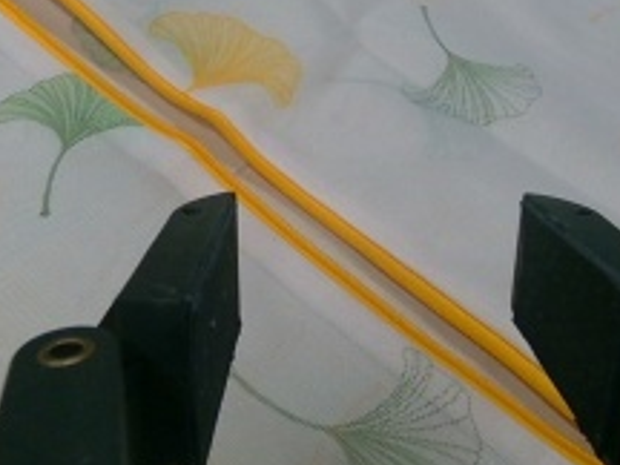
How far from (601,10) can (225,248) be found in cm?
24.4

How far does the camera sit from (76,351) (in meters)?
0.07

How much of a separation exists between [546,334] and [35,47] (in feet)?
0.63

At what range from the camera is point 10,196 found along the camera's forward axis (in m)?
0.18

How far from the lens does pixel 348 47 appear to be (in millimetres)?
227

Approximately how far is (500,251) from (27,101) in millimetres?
154

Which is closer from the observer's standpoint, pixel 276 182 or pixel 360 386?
pixel 360 386

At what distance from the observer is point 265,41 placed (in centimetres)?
22.3

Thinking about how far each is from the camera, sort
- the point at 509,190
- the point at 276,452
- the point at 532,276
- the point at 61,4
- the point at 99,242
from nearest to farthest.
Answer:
the point at 532,276, the point at 276,452, the point at 99,242, the point at 509,190, the point at 61,4

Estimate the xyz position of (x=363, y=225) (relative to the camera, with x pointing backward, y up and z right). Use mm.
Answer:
(-184, 2, 16)

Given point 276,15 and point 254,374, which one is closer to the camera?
point 254,374

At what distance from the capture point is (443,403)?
157mm

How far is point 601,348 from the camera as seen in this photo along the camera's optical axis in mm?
77

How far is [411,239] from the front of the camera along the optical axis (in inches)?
7.21

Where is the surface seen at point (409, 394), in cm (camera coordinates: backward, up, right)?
(-15.7, -4.0, 2.5)

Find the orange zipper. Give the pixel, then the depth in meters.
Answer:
(291, 202), 0.186 meters

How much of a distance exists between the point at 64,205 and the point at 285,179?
6.4cm

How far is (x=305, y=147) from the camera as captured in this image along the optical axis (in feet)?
0.65
